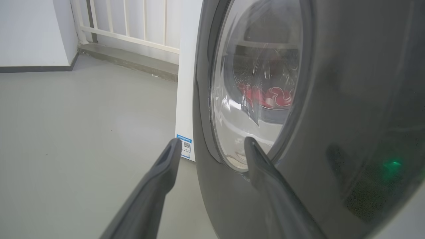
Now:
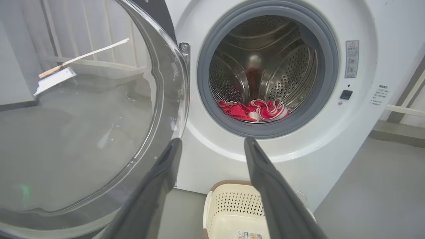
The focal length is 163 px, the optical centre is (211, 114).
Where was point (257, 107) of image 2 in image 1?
[275, 94]
